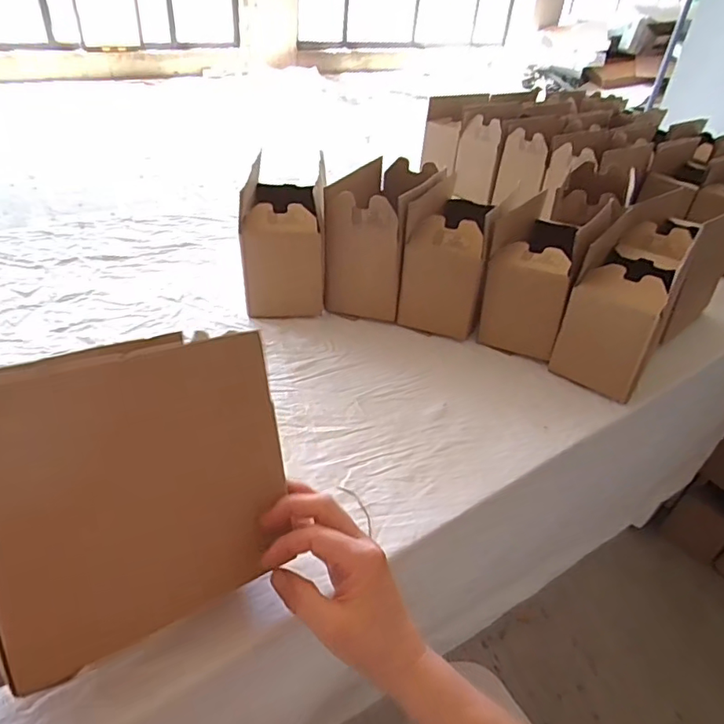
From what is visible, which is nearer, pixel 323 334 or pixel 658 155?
pixel 323 334

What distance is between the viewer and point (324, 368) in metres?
0.704

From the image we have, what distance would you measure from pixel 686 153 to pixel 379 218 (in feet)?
3.013

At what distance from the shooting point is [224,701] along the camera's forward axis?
57.5 centimetres

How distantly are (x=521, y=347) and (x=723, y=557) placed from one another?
92.2 cm

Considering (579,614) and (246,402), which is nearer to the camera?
(246,402)

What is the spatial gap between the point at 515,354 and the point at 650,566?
0.861 meters

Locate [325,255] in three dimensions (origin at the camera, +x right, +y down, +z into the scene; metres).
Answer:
(-0.052, -0.152, 0.767)

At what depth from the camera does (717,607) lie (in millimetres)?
1216

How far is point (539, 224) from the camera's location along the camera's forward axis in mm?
848

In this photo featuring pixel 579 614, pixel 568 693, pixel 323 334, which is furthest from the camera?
pixel 579 614

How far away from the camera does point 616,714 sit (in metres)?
1.023

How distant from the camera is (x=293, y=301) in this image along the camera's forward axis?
30.15 inches

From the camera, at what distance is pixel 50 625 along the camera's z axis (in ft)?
1.048

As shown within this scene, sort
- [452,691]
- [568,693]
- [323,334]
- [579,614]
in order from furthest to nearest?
[579,614] → [568,693] → [323,334] → [452,691]

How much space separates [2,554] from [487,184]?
118.5 cm

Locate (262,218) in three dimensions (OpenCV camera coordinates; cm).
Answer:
(-13.3, -19.1, 71.5)

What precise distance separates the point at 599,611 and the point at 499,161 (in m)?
1.038

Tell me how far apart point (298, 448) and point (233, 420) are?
20.6cm

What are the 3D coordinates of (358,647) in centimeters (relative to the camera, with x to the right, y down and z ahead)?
(-0.2, 19.0, 35.7)

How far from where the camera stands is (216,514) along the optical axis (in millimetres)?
383

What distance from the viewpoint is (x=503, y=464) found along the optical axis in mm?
593
